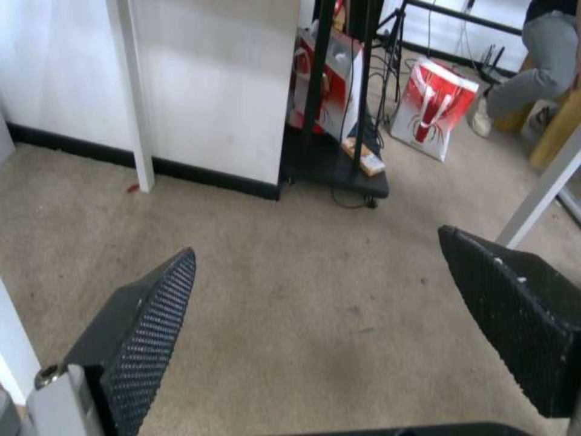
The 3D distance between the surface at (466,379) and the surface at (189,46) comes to 99.5 cm.
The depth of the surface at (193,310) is 72.7 cm.
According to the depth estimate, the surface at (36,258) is 73.2 cm from the camera.
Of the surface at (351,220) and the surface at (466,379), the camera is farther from the surface at (351,220).
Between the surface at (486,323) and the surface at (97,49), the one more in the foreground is the surface at (486,323).
